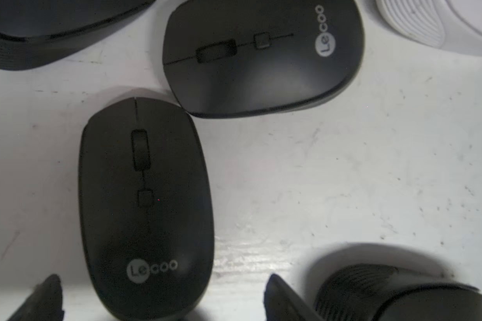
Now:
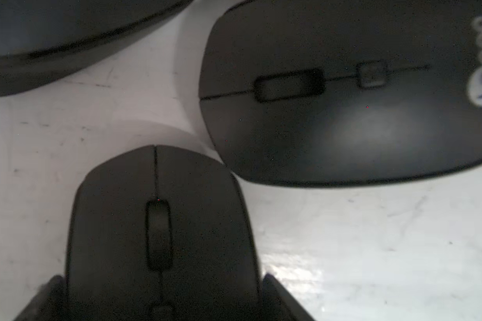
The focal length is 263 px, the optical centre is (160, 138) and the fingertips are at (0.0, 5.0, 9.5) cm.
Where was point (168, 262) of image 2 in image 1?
[148, 165]
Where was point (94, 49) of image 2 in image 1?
[92, 32]
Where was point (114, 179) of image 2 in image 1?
[108, 119]
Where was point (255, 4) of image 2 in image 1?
[194, 2]
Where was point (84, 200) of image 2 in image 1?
[88, 135]
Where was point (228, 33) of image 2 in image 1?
[179, 21]
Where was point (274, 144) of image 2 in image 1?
[211, 89]
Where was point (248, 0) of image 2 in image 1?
out of view
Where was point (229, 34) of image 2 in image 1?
[179, 22]
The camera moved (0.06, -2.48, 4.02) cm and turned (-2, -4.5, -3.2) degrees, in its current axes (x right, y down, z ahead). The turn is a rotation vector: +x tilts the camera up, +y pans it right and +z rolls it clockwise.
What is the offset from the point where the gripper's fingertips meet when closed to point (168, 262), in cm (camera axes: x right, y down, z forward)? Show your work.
Match in image 1: (148, 165)
Lens distortion: small
With the camera's turn undone = (148, 165) rotated by (2, 4.5, 3.2) degrees = (167, 156)
Disparity in y = 156 − 262 = -106 px
Pixels from centre = 156 − 138 = 18 px
Depth = (focal length × move down − pixels from centre × move ahead) / disparity = (263 × (-2.48) − 18 × 4.02) / (-106) = (-652.24 − 72.36) / (-106) = -724.6 / (-106) = 6.8 cm
Right of the camera ≈ 0.2 cm
Down from the camera ≈ 3.0 cm
Offset = (right, down, depth) − fingertips = (0.2, 3.0, 6.8) − (0.0, 5.0, 9.5) = (0.2, -2.0, -2.7) cm
Between the fingers? no
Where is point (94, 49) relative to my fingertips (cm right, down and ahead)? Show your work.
Match in image 1: (92, 32)
Lens distortion: small, but non-square pixels can throw off triangulation
Depth ≈ 7.7 cm
Right of the camera ≈ -1.9 cm
Down from the camera ≈ -2.4 cm
Offset = (right, down, depth) − fingertips = (-1.9, -2.4, 7.7) − (0.0, 5.0, 9.5) = (-1.9, -7.4, -1.8) cm
Between the fingers? no
